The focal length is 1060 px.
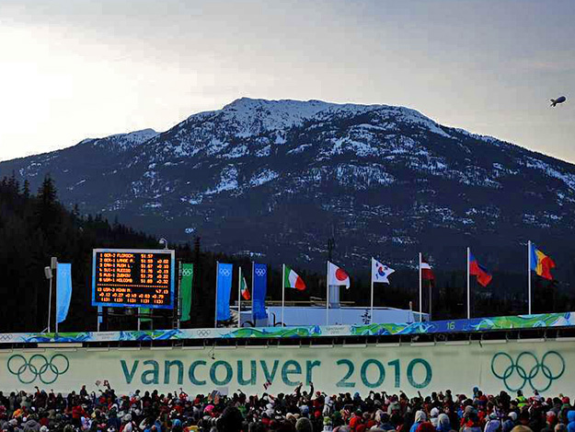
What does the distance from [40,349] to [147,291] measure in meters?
5.44

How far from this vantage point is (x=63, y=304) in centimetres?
4040

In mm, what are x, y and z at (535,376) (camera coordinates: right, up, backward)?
(6535, -4212, -27831)

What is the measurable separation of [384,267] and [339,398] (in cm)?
1694

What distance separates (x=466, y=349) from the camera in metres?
30.1

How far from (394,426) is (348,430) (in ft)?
12.3

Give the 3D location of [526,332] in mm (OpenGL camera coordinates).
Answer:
(6466, -3134, -28597)

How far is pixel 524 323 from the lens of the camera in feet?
90.1

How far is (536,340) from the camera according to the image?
28.1 m

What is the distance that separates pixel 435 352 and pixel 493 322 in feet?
9.51

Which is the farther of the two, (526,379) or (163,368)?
(163,368)

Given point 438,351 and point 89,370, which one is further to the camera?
point 89,370

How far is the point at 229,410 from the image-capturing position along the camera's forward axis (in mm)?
8281

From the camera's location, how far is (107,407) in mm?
26967

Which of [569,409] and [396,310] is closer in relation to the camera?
[569,409]

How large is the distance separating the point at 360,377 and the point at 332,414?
42.4 ft

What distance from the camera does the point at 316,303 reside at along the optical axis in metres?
78.5

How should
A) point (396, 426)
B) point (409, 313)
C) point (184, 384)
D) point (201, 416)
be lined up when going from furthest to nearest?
point (409, 313) > point (184, 384) > point (201, 416) > point (396, 426)

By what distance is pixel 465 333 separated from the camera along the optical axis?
99.5 feet

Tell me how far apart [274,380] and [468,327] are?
7.43 metres

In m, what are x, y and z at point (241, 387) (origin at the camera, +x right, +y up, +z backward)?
(-1.50, -5.56, -34.37)

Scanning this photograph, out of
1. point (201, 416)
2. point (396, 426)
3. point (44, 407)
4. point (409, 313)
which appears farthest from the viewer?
point (409, 313)

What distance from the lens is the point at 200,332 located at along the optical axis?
34842mm
